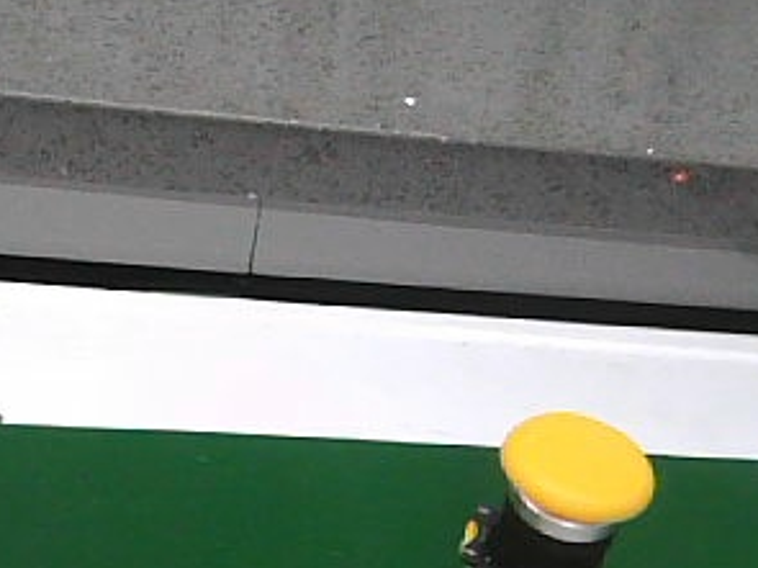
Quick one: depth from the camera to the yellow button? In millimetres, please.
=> 327
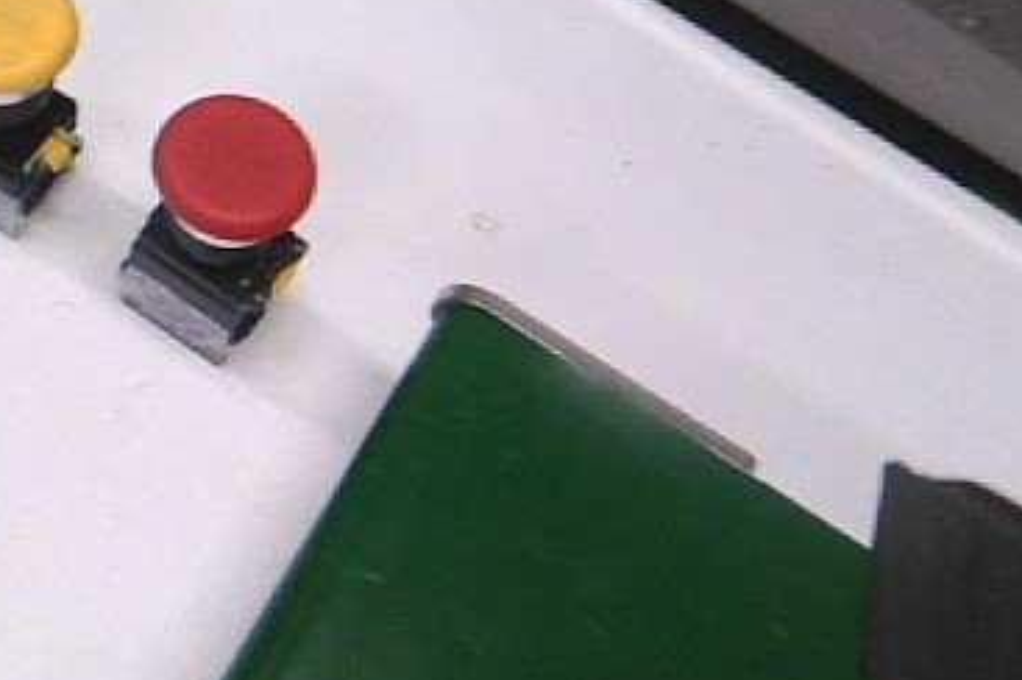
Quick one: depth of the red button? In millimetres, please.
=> 316
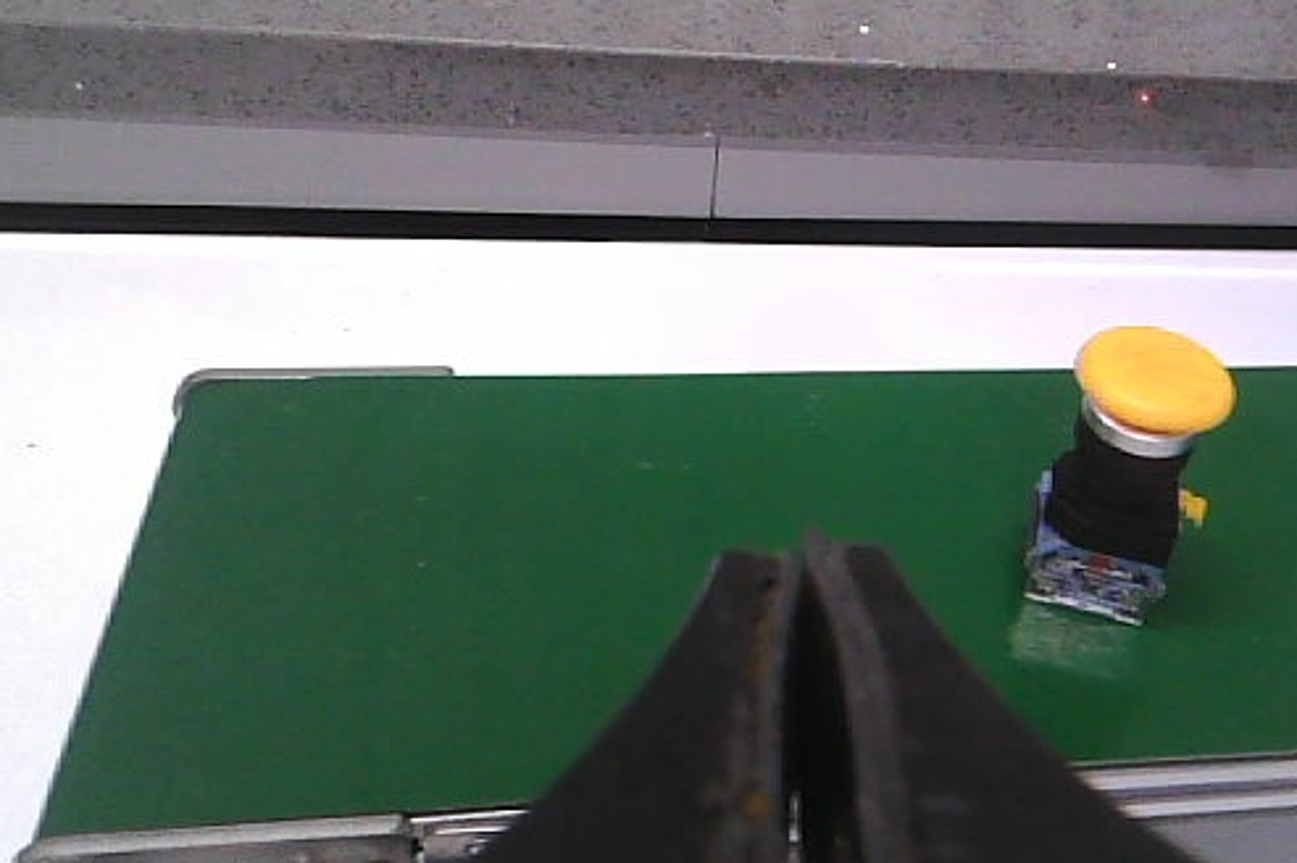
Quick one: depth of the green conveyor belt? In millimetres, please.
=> 336
